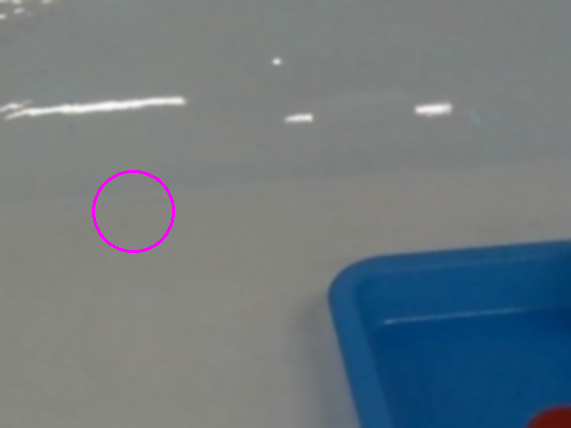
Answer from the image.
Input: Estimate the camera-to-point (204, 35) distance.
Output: It's 57.1 cm away.
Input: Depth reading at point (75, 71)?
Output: 56.7 cm, roughly.
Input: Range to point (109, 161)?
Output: About 57.9 cm.
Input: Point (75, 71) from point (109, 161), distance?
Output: Somewhere around 6.6 cm.
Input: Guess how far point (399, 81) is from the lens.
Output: Estimated at 59.1 cm.
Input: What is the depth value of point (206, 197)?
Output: Looks like 57.4 cm.
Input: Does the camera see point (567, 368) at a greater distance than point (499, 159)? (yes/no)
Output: no
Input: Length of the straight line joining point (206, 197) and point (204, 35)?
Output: Somewhere around 11.2 cm.
